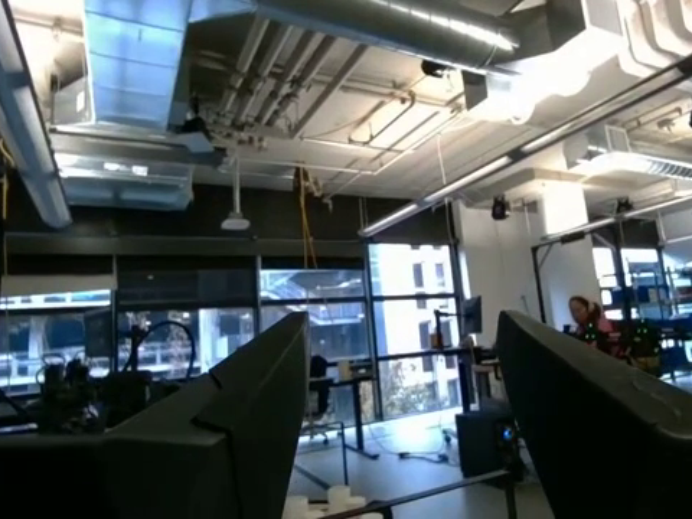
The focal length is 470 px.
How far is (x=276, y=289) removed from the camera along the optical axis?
470.0cm

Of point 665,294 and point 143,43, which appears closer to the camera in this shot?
point 143,43

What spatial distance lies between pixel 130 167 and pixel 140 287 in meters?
1.180

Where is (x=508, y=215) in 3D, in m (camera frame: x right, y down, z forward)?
(1.730, -0.470, 4.876)

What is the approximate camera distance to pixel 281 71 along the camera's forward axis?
3.027 metres

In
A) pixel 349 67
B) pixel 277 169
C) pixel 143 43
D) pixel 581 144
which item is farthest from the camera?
pixel 277 169

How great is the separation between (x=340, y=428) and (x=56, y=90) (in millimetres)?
3393

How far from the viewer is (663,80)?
8.461ft

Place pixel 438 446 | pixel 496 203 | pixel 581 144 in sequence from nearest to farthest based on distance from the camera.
1. pixel 581 144
2. pixel 438 446
3. pixel 496 203

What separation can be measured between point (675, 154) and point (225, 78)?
3805mm

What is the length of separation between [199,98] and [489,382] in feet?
10.194

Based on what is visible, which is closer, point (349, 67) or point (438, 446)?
point (349, 67)

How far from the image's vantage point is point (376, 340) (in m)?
4.774

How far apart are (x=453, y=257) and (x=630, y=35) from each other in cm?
287.2

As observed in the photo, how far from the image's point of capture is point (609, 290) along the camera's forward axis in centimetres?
451.4

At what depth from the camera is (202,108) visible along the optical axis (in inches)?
131.38

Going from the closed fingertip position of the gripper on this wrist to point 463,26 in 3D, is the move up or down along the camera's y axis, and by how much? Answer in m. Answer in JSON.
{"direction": "up", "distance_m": 1.099}

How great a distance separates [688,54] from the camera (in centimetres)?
232.5

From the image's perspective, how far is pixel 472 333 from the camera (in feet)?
13.080

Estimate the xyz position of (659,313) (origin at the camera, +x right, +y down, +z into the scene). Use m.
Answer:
(3.078, 0.531, 4.385)

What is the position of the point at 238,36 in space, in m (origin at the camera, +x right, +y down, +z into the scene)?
(-0.626, -1.305, 2.742)

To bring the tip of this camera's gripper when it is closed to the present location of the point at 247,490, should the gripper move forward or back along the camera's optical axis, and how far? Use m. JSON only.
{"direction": "back", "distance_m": 0.042}

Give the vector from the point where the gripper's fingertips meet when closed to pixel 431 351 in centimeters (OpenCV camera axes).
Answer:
(83.5, 88.5, 447.4)

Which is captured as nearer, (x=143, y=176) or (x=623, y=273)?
(x=143, y=176)

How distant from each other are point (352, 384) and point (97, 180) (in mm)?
2780

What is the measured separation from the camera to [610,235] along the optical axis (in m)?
4.651

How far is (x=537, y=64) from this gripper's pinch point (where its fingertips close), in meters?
2.694
